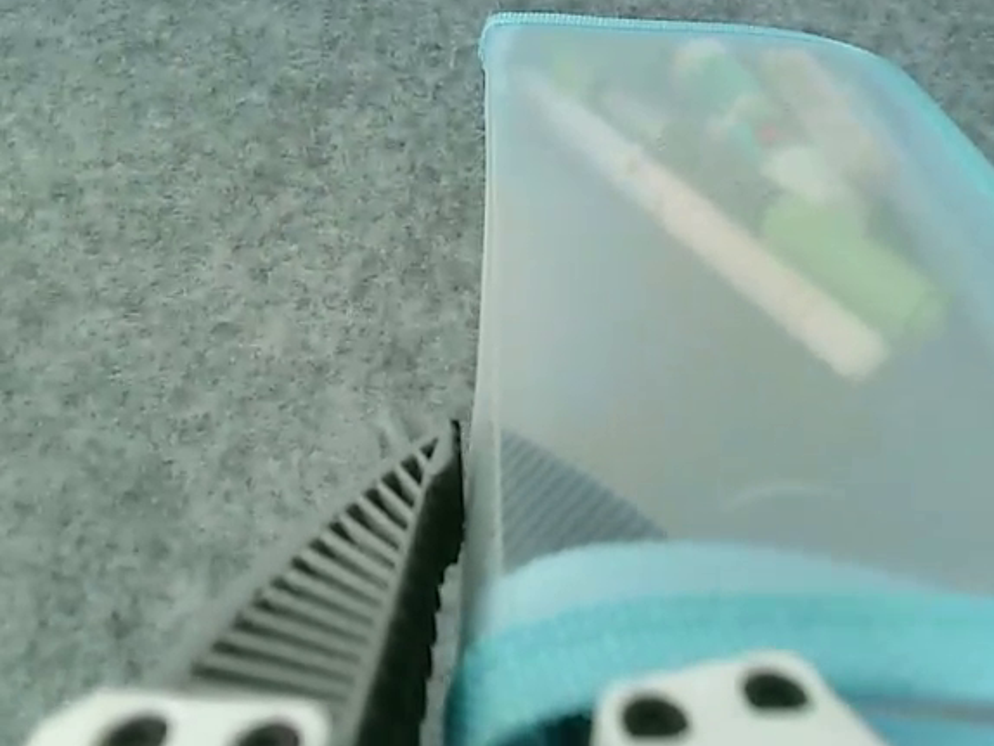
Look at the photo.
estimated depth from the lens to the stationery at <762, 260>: 18.3 centimetres
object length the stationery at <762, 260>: 10.9 centimetres
